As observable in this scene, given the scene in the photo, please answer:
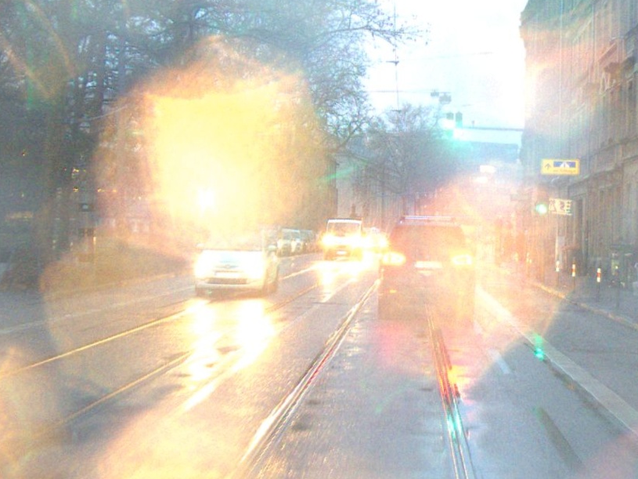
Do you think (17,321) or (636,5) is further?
(636,5)

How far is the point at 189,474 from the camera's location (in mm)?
8073

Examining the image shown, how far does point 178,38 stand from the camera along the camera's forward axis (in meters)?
41.4

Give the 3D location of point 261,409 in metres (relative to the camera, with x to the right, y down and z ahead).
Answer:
(-0.49, 1.39, 10.99)

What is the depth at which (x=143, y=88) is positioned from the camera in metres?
61.0

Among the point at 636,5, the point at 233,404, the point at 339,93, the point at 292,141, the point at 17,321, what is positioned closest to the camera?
the point at 233,404

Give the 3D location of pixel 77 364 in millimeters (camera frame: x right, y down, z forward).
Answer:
(-2660, 1319, 14395)

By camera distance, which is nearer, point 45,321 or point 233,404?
point 233,404

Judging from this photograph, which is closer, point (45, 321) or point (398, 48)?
point (45, 321)

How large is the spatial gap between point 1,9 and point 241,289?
9.06m

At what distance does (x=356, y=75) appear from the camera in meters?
65.4

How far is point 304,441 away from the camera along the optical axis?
9.42 meters

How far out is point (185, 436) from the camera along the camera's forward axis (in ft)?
31.1

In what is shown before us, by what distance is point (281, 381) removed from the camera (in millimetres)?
13023

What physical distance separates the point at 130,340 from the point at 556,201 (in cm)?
3509

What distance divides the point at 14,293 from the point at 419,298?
360 inches

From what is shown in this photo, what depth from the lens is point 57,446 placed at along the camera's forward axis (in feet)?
29.7

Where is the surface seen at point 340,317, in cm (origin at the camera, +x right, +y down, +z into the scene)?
(38, 134, 2277)

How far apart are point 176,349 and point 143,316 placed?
246 inches

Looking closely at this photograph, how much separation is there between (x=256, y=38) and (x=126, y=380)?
89.5ft

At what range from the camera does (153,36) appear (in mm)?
36988

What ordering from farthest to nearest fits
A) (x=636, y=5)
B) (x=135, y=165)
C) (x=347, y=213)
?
(x=135, y=165) → (x=636, y=5) → (x=347, y=213)

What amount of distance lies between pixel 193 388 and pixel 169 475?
406cm
